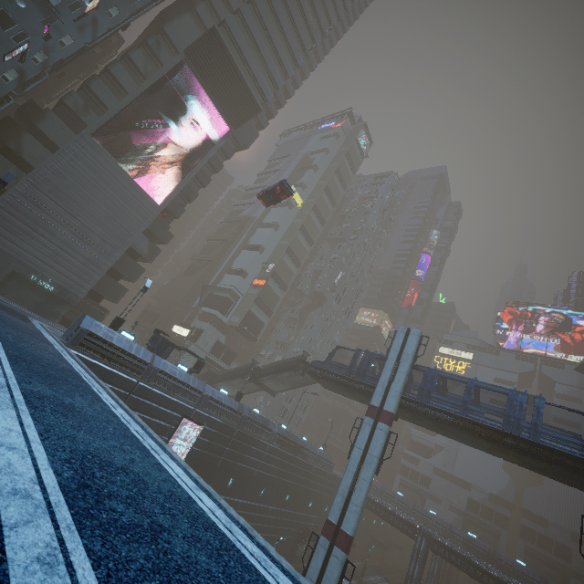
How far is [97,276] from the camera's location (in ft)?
93.2

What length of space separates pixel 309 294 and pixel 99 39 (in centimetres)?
5362

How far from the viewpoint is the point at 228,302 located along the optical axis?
5156cm

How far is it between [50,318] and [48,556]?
30562mm

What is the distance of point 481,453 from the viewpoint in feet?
235

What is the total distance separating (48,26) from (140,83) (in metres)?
9.01

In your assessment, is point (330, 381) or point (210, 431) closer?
point (210, 431)

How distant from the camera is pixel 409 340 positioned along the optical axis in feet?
88.6

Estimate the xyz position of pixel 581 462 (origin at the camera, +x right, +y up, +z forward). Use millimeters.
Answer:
(18014, -10582, 18156)

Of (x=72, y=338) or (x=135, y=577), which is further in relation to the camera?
(x=72, y=338)

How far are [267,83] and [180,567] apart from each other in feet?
149

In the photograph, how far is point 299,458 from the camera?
125ft

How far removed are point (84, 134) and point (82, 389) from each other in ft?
89.2

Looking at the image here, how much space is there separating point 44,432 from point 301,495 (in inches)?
1696

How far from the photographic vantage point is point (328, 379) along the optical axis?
30.5m

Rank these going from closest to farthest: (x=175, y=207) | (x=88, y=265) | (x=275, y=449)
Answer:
1. (x=88, y=265)
2. (x=275, y=449)
3. (x=175, y=207)

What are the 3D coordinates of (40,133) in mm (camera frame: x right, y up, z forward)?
(-23111, 14554, 26844)

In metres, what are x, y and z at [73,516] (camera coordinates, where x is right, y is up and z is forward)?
(-2.57, -2.63, 3.43)

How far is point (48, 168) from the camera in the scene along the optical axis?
24891 mm

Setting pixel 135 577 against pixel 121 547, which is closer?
pixel 135 577

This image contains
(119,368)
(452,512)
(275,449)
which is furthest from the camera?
(452,512)

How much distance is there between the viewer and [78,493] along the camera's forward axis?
12.9 feet

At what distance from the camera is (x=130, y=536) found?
144 inches
